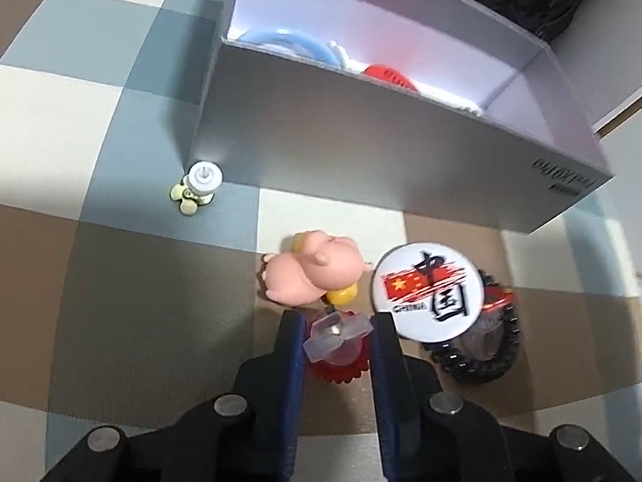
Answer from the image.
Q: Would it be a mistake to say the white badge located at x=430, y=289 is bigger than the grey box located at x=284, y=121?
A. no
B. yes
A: B.
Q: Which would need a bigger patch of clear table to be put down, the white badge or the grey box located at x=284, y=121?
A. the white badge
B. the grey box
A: B.
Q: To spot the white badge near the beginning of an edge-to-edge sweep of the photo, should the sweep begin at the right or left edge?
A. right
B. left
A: A.
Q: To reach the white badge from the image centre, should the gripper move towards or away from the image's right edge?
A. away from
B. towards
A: B.
